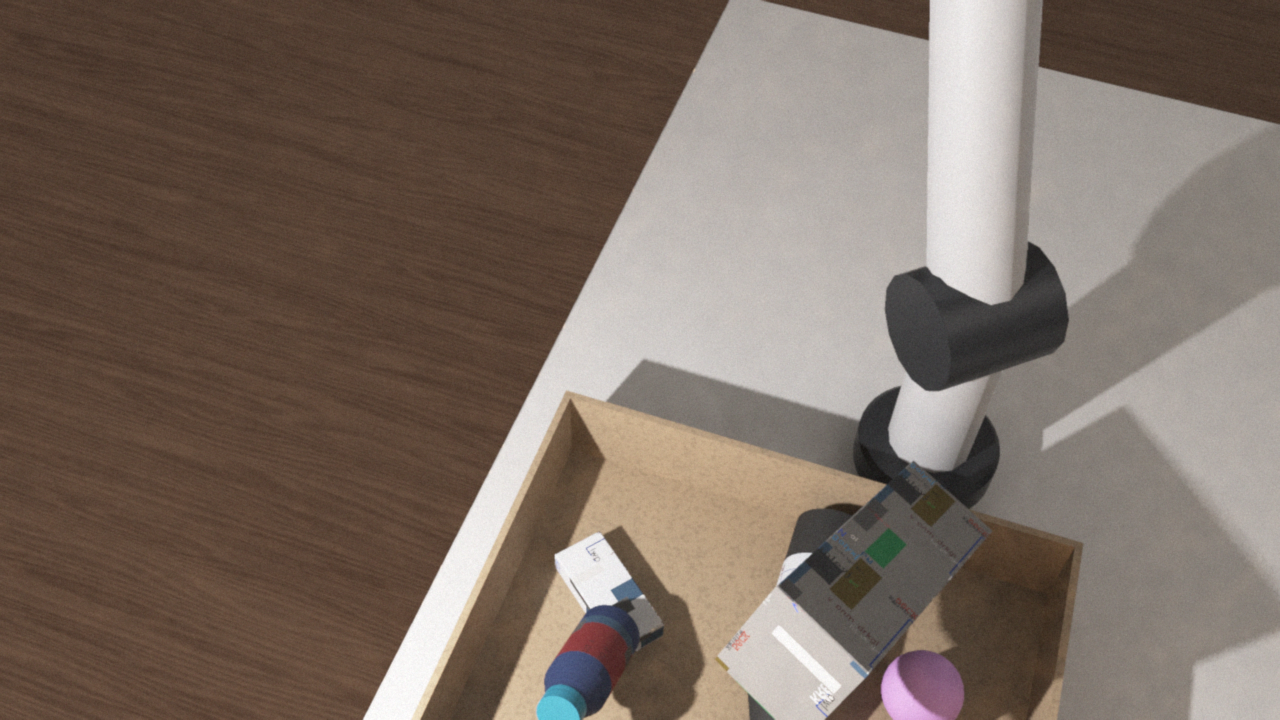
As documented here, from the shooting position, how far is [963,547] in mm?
865

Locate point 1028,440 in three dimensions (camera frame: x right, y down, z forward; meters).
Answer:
(0.324, 0.067, 1.083)

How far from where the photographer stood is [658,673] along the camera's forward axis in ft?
3.101

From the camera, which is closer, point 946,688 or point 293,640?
point 946,688

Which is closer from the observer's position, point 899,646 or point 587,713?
point 587,713

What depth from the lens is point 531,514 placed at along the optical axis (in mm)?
988

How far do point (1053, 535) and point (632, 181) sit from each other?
5.316 feet

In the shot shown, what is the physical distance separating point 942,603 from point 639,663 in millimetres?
236

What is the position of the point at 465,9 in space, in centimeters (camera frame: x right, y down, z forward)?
(-37.1, -74.6, 276.3)

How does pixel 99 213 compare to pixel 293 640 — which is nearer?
pixel 293 640

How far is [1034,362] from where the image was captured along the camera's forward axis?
1134 millimetres

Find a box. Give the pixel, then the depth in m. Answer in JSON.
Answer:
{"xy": [607, 584], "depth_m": 0.964}

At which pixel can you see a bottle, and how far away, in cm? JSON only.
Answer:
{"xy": [589, 664], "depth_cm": 85.7}

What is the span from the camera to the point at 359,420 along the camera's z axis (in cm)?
211.1

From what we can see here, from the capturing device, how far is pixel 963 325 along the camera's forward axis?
0.867m

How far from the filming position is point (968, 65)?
0.787m

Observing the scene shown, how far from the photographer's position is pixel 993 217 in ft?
2.750

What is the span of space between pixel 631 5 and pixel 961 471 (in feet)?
6.486

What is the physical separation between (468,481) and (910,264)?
103.1cm
